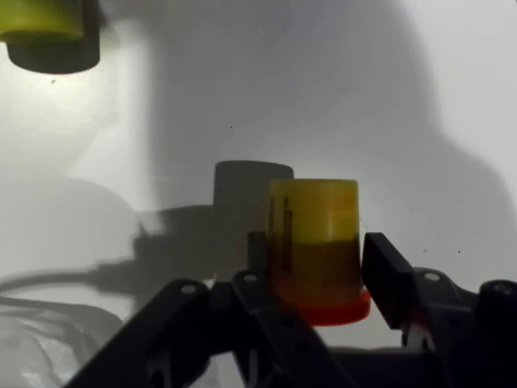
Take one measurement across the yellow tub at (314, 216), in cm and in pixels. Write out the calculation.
Real size ≈ 5.7 cm
Edges: (308, 178), (323, 324)
Size in pixels = √((323 - 308)² + (324 - 178)²) = 147 px
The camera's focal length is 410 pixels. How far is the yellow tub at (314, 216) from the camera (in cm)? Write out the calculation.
Depth = focal length × real size / size in pixels = 410 × 5.7 / 147 = 15.9 cm
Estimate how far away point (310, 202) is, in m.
0.161
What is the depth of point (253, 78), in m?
0.205
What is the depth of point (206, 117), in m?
0.201
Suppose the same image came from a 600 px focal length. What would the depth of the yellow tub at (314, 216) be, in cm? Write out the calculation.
Depth = focal length × real size / size in pixels = 600 × 5.7 / 147 = 23.3 cm
